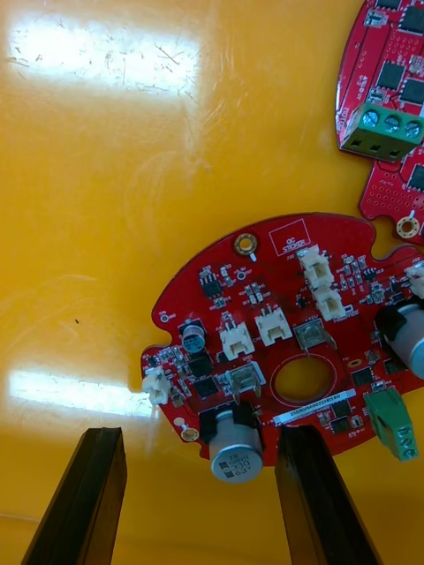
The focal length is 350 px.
the depth at the round red circuit board at column 283, row 345?
Answer: That's 10.3 cm.
I want to know how far the surface at column 99, row 252 is from the camera.
Answer: That's 10.8 cm.
At what distance from the camera does the surface at column 220, row 222 appear?
Answer: Somewhere near 10.5 cm.
I'd like to know the distance between the round red circuit board at column 283, row 345 and the surface at column 132, row 94.
Answer: Roughly 8.5 cm.
